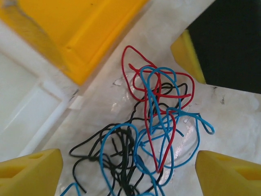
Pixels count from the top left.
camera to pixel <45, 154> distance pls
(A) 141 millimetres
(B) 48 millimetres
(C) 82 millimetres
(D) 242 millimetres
C

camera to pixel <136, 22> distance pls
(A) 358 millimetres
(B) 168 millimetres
B

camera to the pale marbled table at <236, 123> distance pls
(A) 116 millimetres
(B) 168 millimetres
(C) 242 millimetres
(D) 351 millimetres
B

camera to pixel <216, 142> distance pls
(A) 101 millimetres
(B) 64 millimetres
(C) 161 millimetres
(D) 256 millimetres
C

